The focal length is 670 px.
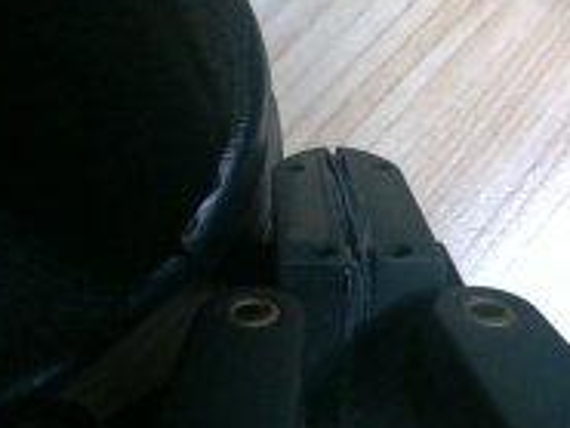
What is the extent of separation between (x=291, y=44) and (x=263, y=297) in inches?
2.58

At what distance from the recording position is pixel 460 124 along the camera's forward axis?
0.410ft

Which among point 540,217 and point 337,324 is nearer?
point 337,324

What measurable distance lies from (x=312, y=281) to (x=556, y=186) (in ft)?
0.220

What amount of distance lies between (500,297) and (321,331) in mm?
21

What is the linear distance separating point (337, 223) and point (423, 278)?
13 mm

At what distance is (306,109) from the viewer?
12.2 cm

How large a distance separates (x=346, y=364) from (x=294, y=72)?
62mm

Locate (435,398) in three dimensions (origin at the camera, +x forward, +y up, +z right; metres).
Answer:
(0.074, -0.020, 0.016)

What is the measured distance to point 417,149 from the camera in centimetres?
12.3

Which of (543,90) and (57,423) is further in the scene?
(543,90)

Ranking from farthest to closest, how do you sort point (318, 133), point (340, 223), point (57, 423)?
point (318, 133), point (340, 223), point (57, 423)

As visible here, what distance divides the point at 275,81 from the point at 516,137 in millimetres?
46

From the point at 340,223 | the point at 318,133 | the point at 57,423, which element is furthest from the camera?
the point at 318,133

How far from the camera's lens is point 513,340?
0.224 feet

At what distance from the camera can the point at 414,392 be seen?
80 millimetres

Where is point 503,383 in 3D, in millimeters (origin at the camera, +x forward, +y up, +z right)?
(62, -15, 20)

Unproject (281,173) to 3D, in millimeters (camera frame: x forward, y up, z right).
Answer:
(95, 6, -1)

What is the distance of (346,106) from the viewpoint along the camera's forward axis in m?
0.123

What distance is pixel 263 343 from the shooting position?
0.068 metres

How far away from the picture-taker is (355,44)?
0.127 metres

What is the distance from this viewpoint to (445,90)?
126 millimetres

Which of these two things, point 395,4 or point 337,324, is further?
point 395,4
